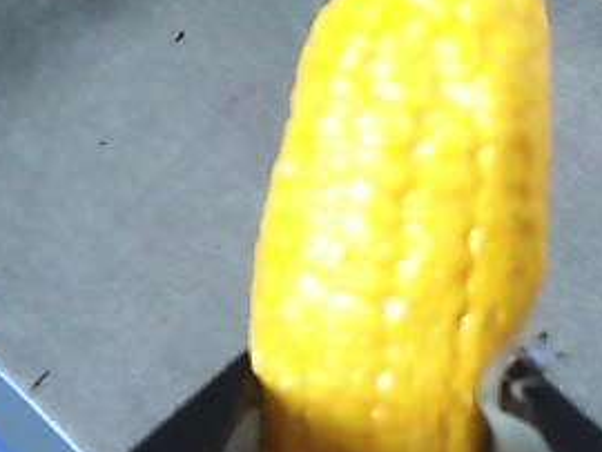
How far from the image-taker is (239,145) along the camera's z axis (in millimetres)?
429

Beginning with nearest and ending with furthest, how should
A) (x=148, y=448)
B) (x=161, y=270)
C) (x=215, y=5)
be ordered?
(x=148, y=448), (x=161, y=270), (x=215, y=5)

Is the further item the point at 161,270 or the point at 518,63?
the point at 161,270

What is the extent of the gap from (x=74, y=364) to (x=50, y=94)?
4.90 inches

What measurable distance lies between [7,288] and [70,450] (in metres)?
0.075

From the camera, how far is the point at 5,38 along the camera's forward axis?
0.478 m

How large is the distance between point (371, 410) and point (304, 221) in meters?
0.023

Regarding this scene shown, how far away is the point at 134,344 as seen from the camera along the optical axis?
1.372ft

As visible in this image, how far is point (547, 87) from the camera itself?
116 millimetres

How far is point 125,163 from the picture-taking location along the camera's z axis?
44.2 centimetres

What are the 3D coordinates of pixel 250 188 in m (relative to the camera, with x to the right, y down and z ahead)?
(-0.021, -0.016, 0.423)

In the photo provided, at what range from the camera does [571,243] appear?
0.380 metres

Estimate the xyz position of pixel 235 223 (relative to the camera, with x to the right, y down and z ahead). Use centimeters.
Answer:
(-2.7, -0.1, 42.0)

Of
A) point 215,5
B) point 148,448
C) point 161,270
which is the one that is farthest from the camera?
point 215,5

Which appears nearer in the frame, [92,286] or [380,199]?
[380,199]

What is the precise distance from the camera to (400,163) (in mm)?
110

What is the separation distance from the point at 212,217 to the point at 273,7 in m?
0.098

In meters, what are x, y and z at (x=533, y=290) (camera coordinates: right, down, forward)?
(0.027, 0.008, 0.116)

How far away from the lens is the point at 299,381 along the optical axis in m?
0.116

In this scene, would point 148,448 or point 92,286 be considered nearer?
point 148,448

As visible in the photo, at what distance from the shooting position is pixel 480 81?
109 millimetres

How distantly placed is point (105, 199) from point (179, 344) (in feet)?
0.242
